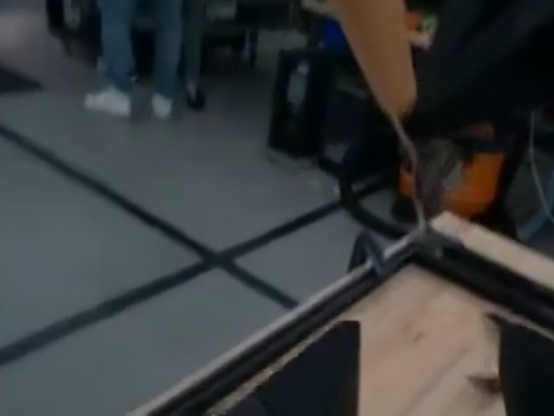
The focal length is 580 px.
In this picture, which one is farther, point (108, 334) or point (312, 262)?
point (312, 262)

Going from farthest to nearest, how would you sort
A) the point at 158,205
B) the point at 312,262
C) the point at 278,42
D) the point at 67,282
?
the point at 278,42
the point at 158,205
the point at 312,262
the point at 67,282

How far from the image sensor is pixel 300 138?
127.00 inches

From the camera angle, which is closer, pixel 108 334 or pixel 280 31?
pixel 108 334

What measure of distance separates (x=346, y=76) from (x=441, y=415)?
263.0 centimetres

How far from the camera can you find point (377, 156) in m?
3.092

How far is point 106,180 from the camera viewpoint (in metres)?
2.736

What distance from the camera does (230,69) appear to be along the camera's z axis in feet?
15.057

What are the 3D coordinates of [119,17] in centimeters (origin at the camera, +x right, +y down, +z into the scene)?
(-78.4, -97.1, 325.4)

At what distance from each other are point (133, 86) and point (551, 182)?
2393 millimetres

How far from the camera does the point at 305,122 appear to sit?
3172 millimetres

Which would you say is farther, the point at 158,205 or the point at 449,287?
the point at 158,205

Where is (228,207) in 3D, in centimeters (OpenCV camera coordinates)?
(-20.2, 0.0, 265.1)

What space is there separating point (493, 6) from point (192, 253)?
7.080 ft

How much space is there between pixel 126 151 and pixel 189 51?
953mm

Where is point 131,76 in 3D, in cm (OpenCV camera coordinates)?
(-77.4, -71.6, 345.6)

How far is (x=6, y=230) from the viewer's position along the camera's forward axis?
2.266 m

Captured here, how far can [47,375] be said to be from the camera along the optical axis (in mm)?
1649

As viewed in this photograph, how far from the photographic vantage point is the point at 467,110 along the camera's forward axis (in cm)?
15.9

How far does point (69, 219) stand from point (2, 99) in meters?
1.310

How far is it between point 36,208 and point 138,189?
419mm

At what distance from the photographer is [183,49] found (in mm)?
3677

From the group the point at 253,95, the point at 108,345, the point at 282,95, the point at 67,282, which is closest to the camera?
the point at 108,345
